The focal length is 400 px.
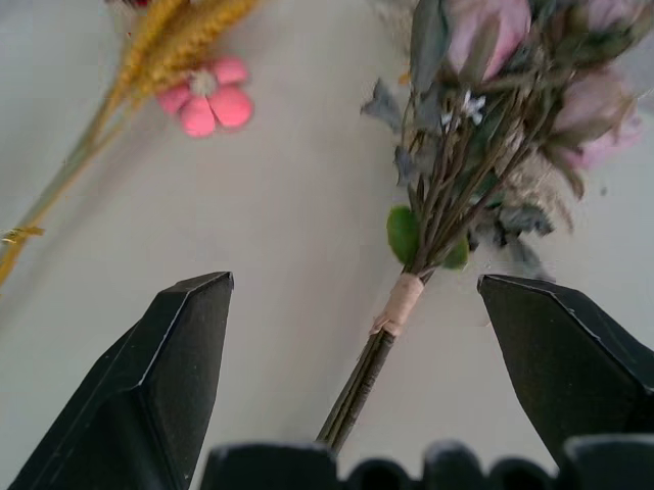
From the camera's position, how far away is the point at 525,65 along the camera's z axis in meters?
0.167

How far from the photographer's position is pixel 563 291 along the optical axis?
7.6 centimetres

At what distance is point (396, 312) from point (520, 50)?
4.80 inches

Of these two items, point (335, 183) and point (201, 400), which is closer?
point (201, 400)

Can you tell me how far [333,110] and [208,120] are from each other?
7.1cm

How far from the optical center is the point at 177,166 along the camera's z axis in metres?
0.208

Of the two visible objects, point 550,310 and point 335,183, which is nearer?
point 550,310

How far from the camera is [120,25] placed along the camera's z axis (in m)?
0.228

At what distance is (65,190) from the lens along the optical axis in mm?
193

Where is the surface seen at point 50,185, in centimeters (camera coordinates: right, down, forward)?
(-13.1, -2.8, 19.3)

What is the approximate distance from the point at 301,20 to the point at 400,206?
0.470ft

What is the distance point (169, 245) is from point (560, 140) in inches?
7.20

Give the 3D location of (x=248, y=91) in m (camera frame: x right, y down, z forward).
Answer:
(-0.042, -0.087, 0.230)

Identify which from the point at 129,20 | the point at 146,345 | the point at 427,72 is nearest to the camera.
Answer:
the point at 146,345

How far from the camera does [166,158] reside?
0.684 feet

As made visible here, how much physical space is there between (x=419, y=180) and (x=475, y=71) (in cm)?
5.1

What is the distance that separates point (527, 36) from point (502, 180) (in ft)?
0.196

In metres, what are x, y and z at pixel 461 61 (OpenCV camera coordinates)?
(0.056, -0.074, 0.162)

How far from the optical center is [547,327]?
0.075m

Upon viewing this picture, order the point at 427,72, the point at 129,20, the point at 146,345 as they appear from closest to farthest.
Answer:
1. the point at 146,345
2. the point at 427,72
3. the point at 129,20

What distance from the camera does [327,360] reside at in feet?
0.619

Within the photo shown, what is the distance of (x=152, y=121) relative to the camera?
0.700 feet

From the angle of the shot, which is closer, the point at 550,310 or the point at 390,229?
the point at 550,310
